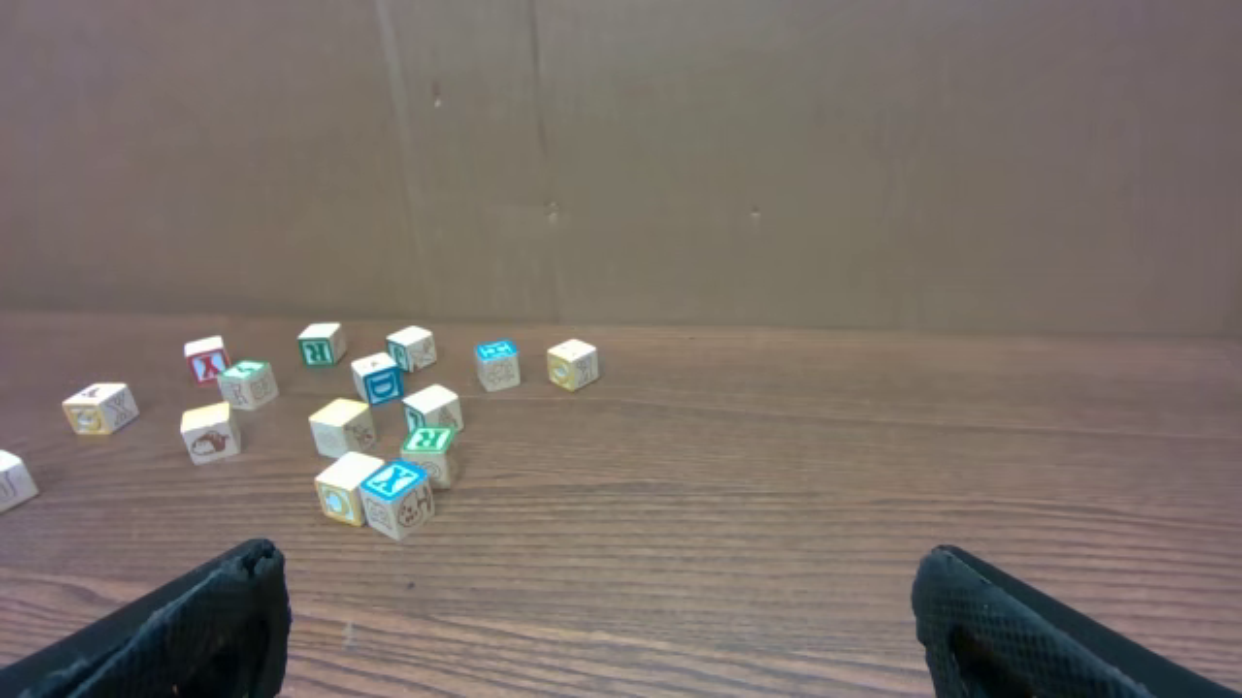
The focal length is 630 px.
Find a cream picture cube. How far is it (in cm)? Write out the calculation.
Position in the image: (338, 483)
Opposite edges: (333, 519), (355, 453)
Span in the image = √((355 − 333)² + (519 − 453)²) = 70 px
True span ≈ 4.1 cm
Distance from the camera = focal length × true span ÷ span in the image = 630 × 4.1 ÷ 70 = 36.9 cm
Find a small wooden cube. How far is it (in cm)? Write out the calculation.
Position in the image: (101, 408)
Opposite edges: (90, 386), (112, 431)
Span in the image = √((112 − 90)² + (431 − 386)²) = 50 px
True span ≈ 4.0 cm
Distance from the camera = focal length × true span ÷ span in the image = 630 × 4.0 ÷ 50 = 50.4 cm
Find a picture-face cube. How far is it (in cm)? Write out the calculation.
Position in the image: (398, 503)
Opposite edges: (369, 520), (428, 476)
Span in the image = √((428 − 369)² + (520 − 476)²) = 74 px
True span ≈ 4.3 cm
Distance from the camera = focal length × true span ÷ span in the image = 630 × 4.3 ÷ 74 = 36.6 cm
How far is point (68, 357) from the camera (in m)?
0.625
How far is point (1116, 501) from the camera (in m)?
0.378
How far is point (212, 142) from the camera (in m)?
0.643
